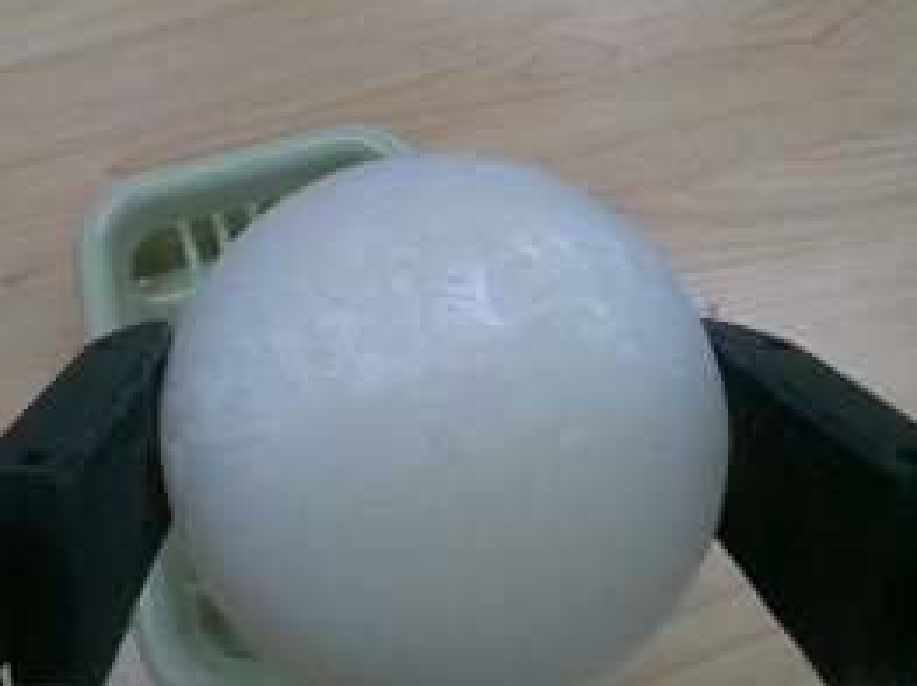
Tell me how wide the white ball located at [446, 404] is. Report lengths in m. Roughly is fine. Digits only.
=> 0.06
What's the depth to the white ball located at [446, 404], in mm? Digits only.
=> 73
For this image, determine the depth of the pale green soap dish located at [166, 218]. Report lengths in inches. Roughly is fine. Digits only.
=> 7
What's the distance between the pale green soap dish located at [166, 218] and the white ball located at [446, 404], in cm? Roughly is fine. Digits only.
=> 13
